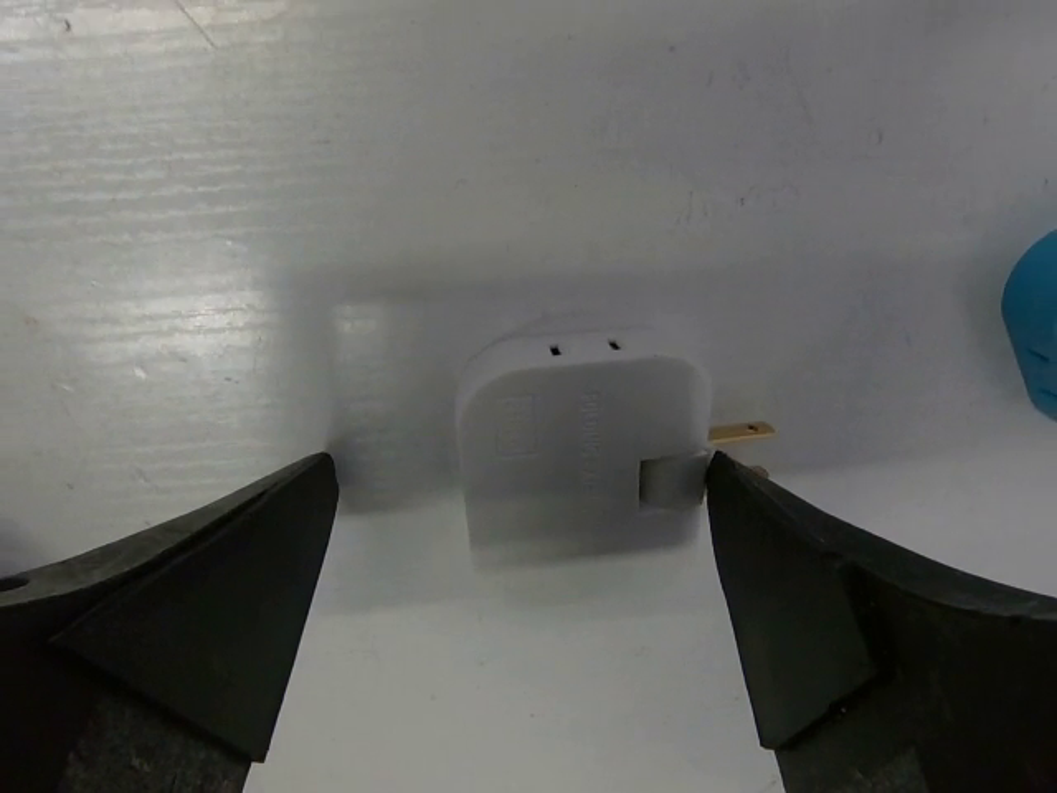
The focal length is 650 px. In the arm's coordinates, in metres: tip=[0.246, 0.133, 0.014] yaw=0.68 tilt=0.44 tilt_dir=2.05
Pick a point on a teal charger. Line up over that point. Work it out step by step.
Teal charger: pixel (1029, 301)
Spot straight below the gripper: (518, 473)
Offset right in the picture ≈ 0.118 m
Offset up in the picture ≈ 0.037 m
Picture right, in the arm's axes = (cos(yaw), sin(yaw)) = (cos(0.68), sin(0.68)) = (0.778, 0.629)
Picture up, in the arm's axes = (-sin(yaw), cos(yaw)) = (-0.629, 0.778)
Move = offset right × picture right + offset up × picture up = 0.118 × (0.778, 0.629) + 0.037 × (-0.629, 0.778) = (0.069, 0.103) m
Target = tip + move = (0.246, 0.133) + (0.069, 0.103) = (0.315, 0.236) m
Length of the move = √(0.069² + 0.103²) = 0.124 m
Lined up to begin with (within 0.02 m)? 0.124 ≥ 0.02, so no
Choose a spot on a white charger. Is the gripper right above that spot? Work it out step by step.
White charger: pixel (564, 412)
Spot straight below the gripper: (518, 473)
Offset right in the picture ≈ 0.010 m
Offset up in the picture ≈ 0.019 m
Picture right, in the arm's axes = (cos(yaw), sin(yaw)) = (cos(0.68), sin(0.68)) = (0.778, 0.629)
Picture up, in the arm's axes = (-sin(yaw), cos(yaw)) = (-0.629, 0.778)
Move = offset right × picture right + offset up × picture up = 0.010 × (0.778, 0.629) + 0.019 × (-0.629, 0.778) = (-0.004, 0.021) m
Target = tip + move = (0.246, 0.133) + (-0.004, 0.021) = (0.242, 0.154) m
Length of the move = √((-0.004)² + 0.021²) = 0.021 m
Lined up (within 0.02 m)? 0.021 ≥ 0.02, so no
